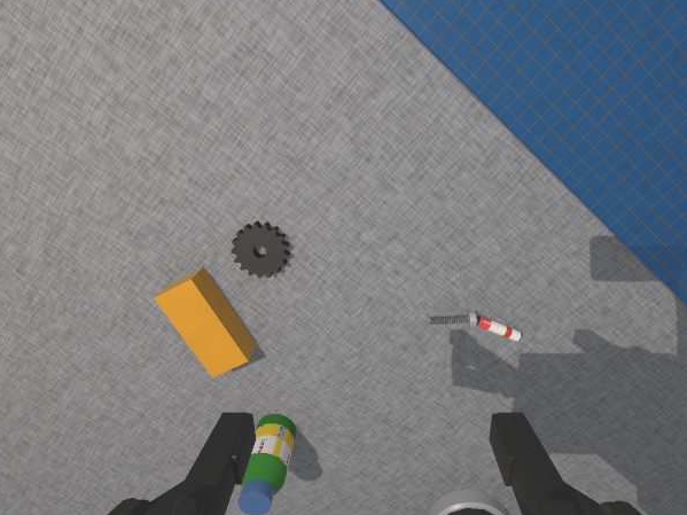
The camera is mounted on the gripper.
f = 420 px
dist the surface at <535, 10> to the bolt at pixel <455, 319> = 43.2 inches
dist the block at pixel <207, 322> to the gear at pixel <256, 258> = 2.9 inches
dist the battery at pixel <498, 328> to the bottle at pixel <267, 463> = 9.9 inches
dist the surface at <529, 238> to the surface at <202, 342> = 12.4 inches
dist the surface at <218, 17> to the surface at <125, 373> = 14.1 inches
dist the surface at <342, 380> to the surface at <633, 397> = 11.9 inches
